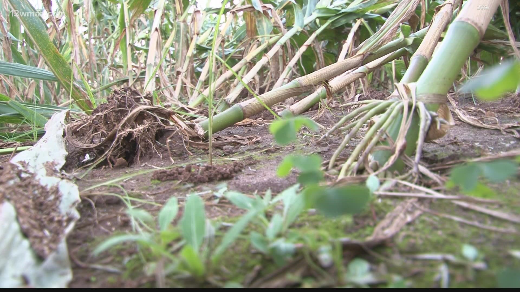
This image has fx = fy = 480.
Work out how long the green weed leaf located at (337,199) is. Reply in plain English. Roughly 28 mm at its longest.
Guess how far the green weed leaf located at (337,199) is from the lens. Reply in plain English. I'd estimate 210 mm.
